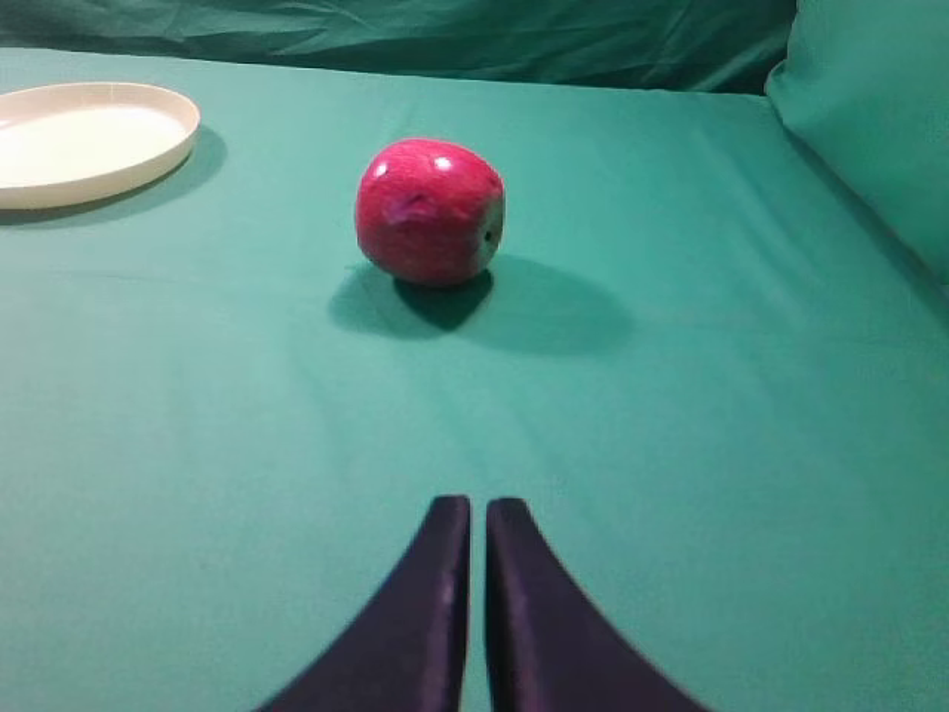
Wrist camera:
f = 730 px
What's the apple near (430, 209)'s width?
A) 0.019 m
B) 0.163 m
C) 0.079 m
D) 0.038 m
C
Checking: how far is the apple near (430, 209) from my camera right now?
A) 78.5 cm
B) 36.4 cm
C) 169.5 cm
B
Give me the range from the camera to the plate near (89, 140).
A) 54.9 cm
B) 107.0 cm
A
